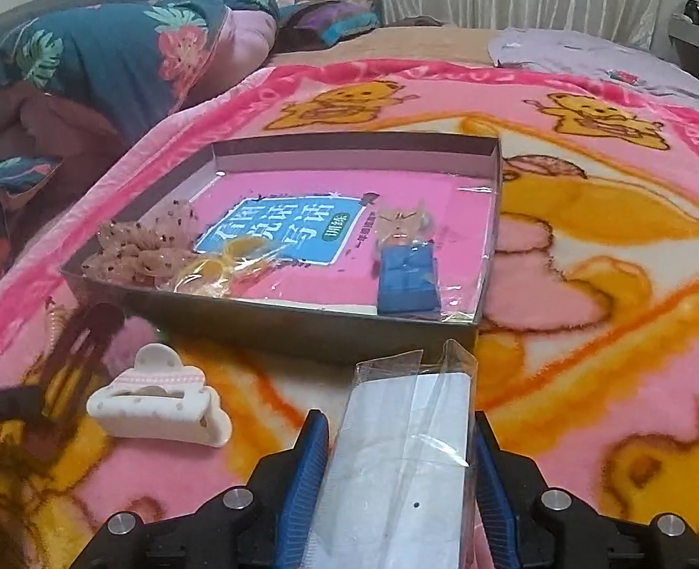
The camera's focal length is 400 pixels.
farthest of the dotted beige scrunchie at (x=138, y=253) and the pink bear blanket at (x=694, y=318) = The dotted beige scrunchie
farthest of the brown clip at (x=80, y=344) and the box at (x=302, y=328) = The brown clip
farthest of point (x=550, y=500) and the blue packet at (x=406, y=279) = The blue packet at (x=406, y=279)
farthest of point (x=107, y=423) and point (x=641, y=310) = Point (x=641, y=310)
